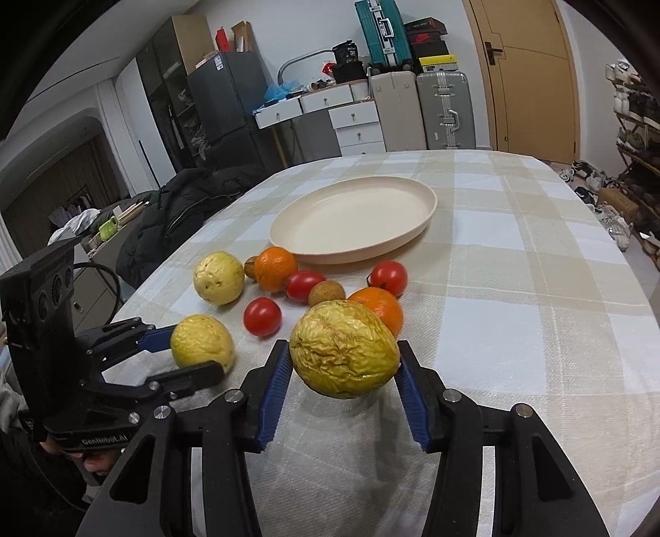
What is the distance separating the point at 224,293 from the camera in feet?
0.698

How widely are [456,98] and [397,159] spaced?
1343 mm

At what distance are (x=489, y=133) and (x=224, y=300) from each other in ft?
7.730

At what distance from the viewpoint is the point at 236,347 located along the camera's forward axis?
7.48 inches

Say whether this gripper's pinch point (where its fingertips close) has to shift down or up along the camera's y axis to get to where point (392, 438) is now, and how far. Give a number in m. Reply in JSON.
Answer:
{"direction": "down", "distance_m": 0.043}

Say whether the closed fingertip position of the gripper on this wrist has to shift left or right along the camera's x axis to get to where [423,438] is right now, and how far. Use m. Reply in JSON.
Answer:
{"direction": "right", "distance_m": 0.023}

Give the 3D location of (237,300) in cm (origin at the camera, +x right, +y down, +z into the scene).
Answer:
(-10.4, 1.4, 23.9)

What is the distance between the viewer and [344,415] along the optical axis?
0.430 feet

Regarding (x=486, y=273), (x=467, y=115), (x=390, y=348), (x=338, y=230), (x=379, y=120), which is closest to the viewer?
(x=390, y=348)

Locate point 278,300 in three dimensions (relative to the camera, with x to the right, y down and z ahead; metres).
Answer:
(-0.056, 0.013, 0.222)

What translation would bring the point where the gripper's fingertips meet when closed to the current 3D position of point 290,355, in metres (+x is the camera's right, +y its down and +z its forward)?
(-0.022, -0.008, -0.029)

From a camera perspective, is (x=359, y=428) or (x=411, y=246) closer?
(x=359, y=428)

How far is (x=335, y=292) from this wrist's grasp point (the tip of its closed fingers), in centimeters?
6.3

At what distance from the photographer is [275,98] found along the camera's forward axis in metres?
1.603

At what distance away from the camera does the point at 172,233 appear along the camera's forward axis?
25.25 inches

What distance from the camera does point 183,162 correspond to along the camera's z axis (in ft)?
7.111

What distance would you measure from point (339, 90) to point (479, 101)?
1.160 m

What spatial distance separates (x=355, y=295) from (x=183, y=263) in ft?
1.099

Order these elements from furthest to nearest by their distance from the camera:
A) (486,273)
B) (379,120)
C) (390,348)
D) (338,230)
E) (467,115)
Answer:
(379,120) > (467,115) > (338,230) > (486,273) > (390,348)

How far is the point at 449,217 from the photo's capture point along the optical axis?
0.264 meters

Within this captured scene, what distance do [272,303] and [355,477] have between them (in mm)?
132

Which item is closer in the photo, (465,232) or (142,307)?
(465,232)

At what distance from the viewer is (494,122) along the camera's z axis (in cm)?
151.7

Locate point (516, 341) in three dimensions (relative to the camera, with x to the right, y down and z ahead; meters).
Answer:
(0.113, 0.036, 0.133)

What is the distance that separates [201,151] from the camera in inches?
80.05

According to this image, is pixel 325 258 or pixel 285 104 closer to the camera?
pixel 325 258

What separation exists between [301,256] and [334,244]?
0.176 feet
